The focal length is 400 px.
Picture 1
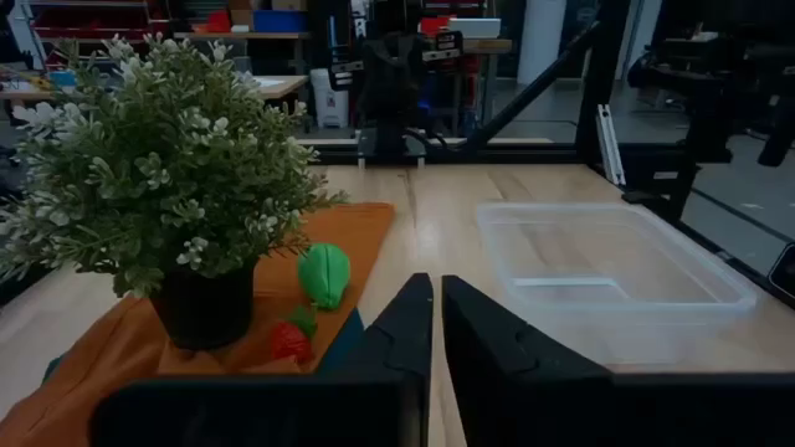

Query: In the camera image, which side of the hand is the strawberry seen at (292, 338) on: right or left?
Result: left
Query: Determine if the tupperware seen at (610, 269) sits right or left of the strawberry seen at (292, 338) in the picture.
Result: right
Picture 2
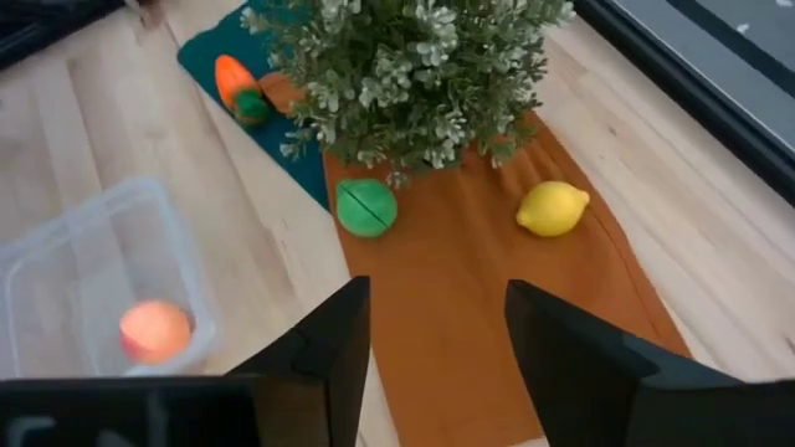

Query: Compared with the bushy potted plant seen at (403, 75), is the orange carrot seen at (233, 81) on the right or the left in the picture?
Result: left
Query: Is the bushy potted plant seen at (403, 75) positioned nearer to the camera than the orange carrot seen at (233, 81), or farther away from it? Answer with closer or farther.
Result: closer
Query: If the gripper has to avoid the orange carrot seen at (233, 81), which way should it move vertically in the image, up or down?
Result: down
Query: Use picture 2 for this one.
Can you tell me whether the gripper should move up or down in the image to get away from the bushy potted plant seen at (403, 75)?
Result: down
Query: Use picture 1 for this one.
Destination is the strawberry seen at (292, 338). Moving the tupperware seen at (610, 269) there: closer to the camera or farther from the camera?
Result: closer
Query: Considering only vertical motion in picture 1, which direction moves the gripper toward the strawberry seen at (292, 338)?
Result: down
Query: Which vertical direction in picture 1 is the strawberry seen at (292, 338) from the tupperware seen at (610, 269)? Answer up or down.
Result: down
